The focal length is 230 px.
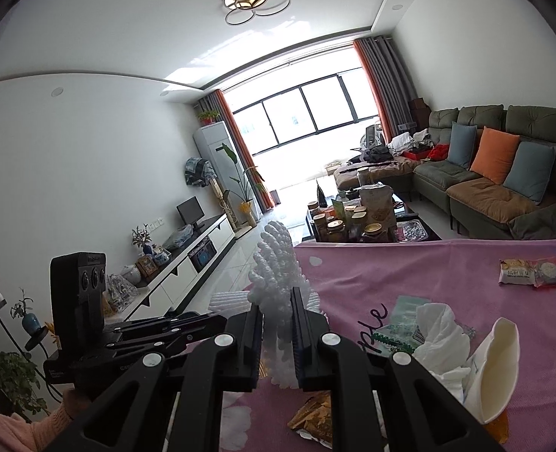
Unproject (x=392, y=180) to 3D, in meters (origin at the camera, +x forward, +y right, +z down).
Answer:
(2.003, 1.083, -0.439)

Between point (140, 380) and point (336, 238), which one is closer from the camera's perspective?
point (140, 380)

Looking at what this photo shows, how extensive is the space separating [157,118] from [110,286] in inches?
85.07

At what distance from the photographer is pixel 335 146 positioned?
4.29 meters

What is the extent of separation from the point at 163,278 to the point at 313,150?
12.199 ft

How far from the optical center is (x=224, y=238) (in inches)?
106.24

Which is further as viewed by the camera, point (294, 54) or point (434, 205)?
point (294, 54)

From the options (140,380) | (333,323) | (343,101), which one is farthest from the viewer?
(343,101)

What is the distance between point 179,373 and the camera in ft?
0.20

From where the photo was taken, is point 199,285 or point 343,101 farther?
point 343,101

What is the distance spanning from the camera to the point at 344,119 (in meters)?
4.07

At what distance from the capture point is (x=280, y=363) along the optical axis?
4.20 inches

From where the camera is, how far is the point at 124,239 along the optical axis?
1730 millimetres

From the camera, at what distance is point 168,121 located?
8.798 ft

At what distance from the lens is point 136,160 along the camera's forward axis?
205.2 cm

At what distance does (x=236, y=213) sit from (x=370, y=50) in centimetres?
316.3

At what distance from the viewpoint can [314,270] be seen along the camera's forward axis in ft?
1.25

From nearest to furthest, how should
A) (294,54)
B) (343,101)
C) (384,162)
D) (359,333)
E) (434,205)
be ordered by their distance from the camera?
(359,333)
(434,205)
(384,162)
(294,54)
(343,101)

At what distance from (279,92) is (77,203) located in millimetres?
3962

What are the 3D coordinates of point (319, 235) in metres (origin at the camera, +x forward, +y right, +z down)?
(1.143, 0.207, 0.044)

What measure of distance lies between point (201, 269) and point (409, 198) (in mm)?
2162

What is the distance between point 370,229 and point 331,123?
3.90 m

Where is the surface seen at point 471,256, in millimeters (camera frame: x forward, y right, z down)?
(239, 269, 37)
